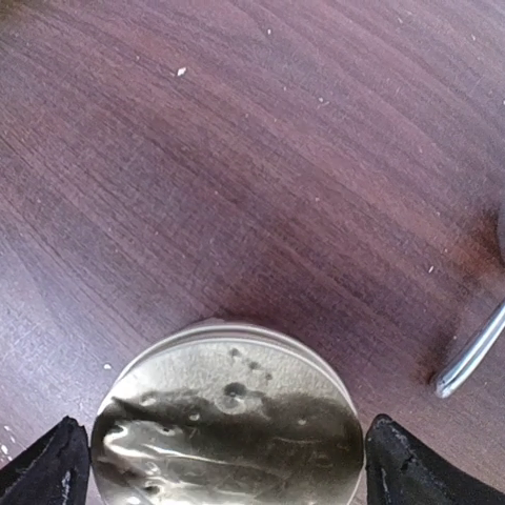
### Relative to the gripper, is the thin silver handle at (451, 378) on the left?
No

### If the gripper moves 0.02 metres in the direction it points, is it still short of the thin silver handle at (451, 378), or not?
Yes

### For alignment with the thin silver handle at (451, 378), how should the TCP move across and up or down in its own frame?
0.105 metres to the right, 0.020 metres down

